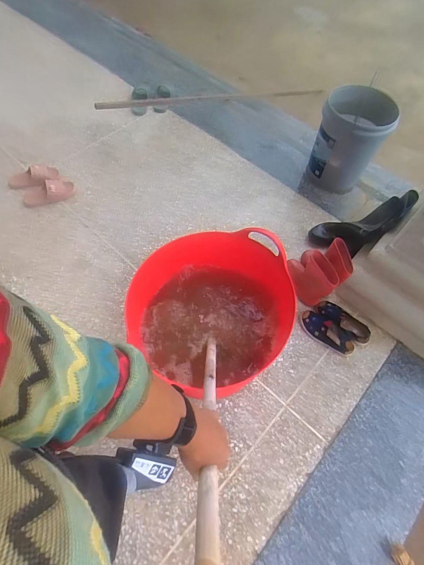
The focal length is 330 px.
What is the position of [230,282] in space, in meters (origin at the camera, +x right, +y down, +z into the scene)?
(0.061, 0.001, 1.086)

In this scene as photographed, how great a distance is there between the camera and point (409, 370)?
4.054 ft

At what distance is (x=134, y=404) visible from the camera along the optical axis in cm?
28.2

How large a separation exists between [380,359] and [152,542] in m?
0.99

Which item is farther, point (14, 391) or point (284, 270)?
point (284, 270)

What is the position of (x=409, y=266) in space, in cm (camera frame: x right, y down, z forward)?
(67.0, -5.5, 110.8)

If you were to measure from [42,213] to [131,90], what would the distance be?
111.5 cm

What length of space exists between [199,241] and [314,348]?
24.48 inches

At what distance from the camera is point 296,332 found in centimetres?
127.8

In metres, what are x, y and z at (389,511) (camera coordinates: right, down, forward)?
(0.547, 0.706, 1.006)

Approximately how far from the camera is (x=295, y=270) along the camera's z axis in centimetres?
137.8

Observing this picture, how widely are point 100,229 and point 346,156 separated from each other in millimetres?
1204

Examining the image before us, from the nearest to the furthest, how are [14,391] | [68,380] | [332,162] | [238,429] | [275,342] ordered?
[14,391] < [68,380] < [275,342] < [238,429] < [332,162]

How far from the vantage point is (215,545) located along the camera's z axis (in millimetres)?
344

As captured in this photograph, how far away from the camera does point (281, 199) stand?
1.67 metres

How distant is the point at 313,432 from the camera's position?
1098 millimetres

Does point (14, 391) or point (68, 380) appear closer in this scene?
point (14, 391)

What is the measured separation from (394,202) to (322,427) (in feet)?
2.88

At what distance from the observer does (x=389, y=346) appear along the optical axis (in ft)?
4.20

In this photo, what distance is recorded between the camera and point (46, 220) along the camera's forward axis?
1500 mm

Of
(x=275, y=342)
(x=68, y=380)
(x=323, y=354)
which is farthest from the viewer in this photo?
(x=323, y=354)

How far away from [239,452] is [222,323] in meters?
0.44

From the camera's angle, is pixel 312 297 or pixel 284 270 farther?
pixel 312 297
